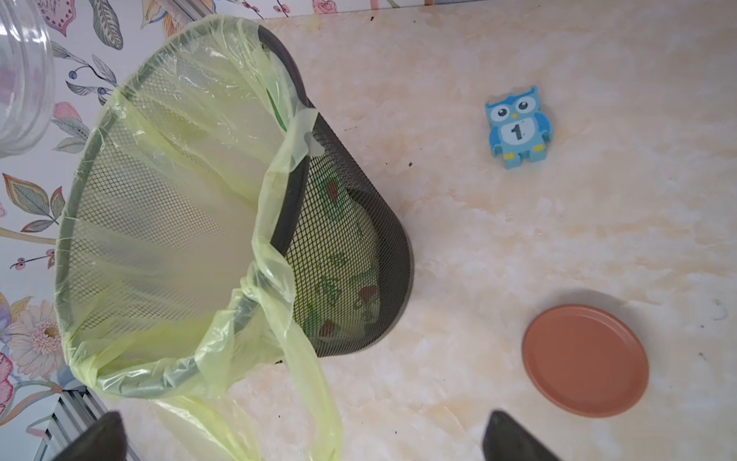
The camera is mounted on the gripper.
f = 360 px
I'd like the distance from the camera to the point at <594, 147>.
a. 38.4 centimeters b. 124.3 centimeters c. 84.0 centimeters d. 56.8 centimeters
a.
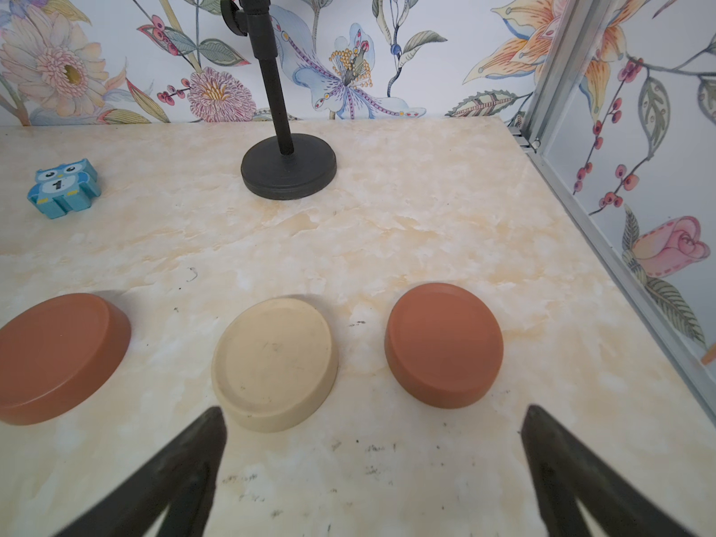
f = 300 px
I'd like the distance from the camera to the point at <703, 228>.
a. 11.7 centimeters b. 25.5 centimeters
b.
